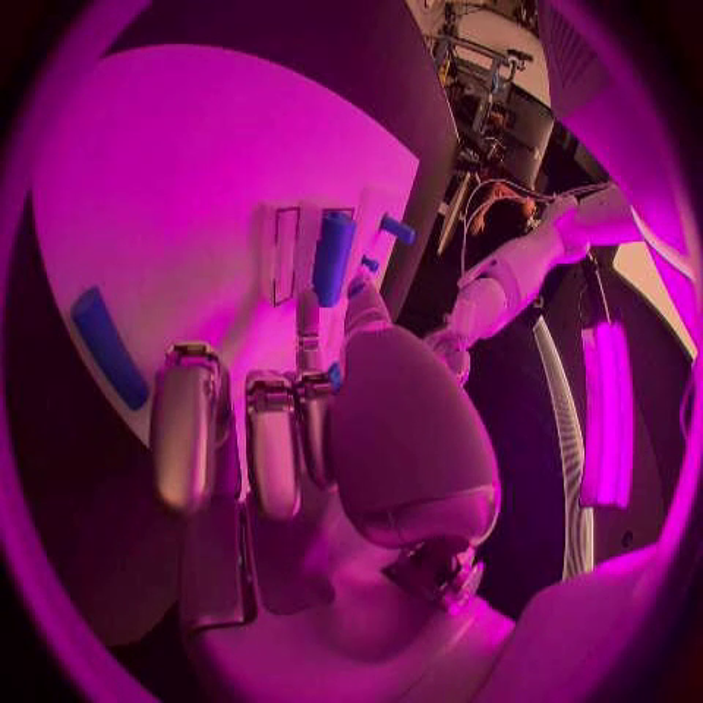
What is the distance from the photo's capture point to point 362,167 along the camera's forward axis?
153mm

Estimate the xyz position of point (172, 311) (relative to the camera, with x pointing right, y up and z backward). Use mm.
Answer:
(-90, 16, -77)

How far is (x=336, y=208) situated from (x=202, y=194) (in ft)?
0.289

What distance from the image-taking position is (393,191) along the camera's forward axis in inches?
8.77

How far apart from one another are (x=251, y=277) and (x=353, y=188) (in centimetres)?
11.4

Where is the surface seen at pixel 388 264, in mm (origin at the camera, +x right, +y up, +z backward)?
(80, 131, -362)

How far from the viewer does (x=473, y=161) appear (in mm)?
437

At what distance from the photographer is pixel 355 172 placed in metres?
0.148

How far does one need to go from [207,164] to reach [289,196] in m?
0.057

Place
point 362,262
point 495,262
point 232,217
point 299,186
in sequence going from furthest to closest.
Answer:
point 495,262
point 362,262
point 299,186
point 232,217

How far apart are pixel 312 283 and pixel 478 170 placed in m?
0.668

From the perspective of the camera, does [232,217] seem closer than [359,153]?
Yes

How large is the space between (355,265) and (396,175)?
0.369 ft

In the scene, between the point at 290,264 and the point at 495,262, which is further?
the point at 495,262

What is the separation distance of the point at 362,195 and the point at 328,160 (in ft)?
0.207

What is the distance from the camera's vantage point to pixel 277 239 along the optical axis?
4.25 inches

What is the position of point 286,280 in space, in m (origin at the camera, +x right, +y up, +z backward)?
(-0.043, 0.039, -0.131)

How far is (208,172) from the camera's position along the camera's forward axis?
2.47 inches

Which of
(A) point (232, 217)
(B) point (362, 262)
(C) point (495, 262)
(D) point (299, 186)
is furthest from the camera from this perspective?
(C) point (495, 262)

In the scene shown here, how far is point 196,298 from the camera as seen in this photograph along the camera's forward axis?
8.8cm

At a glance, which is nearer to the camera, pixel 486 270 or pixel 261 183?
pixel 261 183

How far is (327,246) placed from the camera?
133mm

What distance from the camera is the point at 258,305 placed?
132 mm
